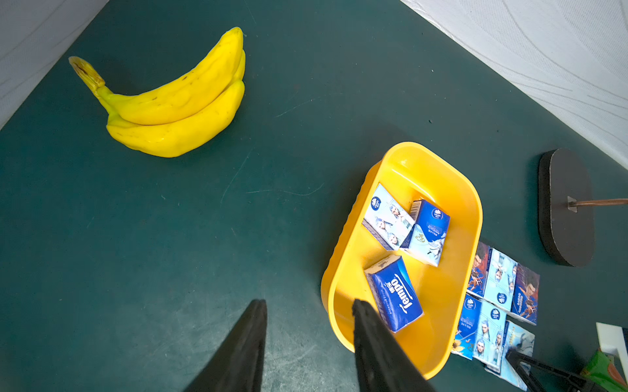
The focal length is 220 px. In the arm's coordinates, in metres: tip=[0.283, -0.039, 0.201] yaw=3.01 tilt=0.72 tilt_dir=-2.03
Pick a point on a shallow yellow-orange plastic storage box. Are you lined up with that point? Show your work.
Shallow yellow-orange plastic storage box: at (418, 149)
Going straight down, the gripper lands at: (270, 266)
Error right in the picture ≈ 0.182 m
Error up in the picture ≈ 0.139 m
Picture right, in the arm's axes = (cos(yaw), sin(yaw)) = (cos(3.01), sin(3.01)) = (-0.991, 0.131)
Picture up, in the arm's axes = (-sin(yaw), cos(yaw)) = (-0.131, -0.991)
Move = error right × picture right + error up × picture up = 0.182 × (-0.991, 0.131) + 0.139 × (-0.131, -0.991) = (-0.199, -0.114) m
Goal = tip + move = (0.283, -0.039) + (-0.199, -0.114) = (0.084, -0.153) m
Length of the move = √((-0.199)² + (-0.114)²) = 0.229 m
Lined up (within 0.02 m)? 0.229 ≥ 0.02, so no
